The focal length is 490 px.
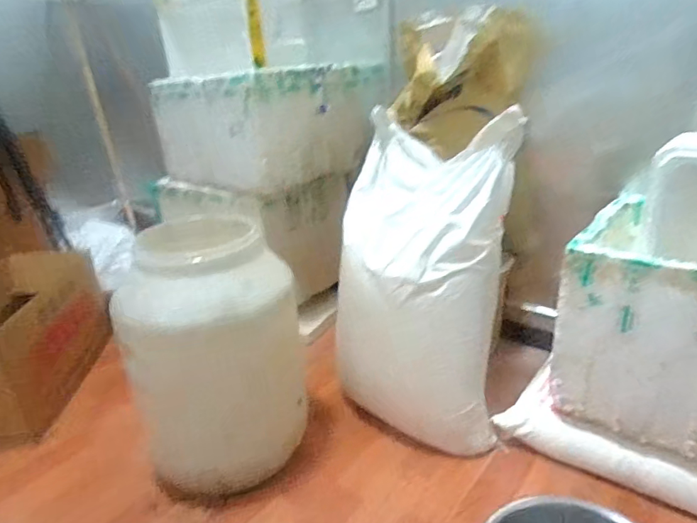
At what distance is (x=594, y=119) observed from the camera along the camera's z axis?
142.5 centimetres

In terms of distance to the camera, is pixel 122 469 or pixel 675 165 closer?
pixel 675 165

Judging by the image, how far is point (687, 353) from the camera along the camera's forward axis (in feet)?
2.973

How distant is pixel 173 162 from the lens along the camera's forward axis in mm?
1797

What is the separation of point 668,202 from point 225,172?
4.232ft

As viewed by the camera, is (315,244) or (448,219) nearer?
(448,219)

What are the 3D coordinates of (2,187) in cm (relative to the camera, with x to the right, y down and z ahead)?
(-128.9, -27.8, 180.5)

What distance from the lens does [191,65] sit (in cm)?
161.5

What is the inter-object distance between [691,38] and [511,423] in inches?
40.97

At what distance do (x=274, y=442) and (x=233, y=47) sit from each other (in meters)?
1.126

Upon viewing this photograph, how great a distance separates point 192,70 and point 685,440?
1664mm

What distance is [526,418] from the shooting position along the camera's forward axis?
3.878 ft

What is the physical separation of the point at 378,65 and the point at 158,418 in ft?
4.214

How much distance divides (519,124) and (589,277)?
35.8 cm

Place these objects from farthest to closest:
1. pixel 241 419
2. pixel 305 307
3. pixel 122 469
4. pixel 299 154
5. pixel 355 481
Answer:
pixel 305 307 > pixel 299 154 > pixel 122 469 > pixel 355 481 > pixel 241 419

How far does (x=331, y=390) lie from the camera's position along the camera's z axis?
146.0 centimetres

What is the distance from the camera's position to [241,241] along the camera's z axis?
1039 mm

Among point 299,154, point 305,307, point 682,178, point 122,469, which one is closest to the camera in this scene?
point 682,178

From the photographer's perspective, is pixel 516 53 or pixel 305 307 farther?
pixel 305 307

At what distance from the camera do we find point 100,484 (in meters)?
1.251

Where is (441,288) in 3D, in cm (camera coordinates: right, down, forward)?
(20.4, 5.9, 107.2)

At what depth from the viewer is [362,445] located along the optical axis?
122.1 cm

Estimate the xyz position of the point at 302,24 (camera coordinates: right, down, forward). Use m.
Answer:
(-0.160, -0.823, 1.690)
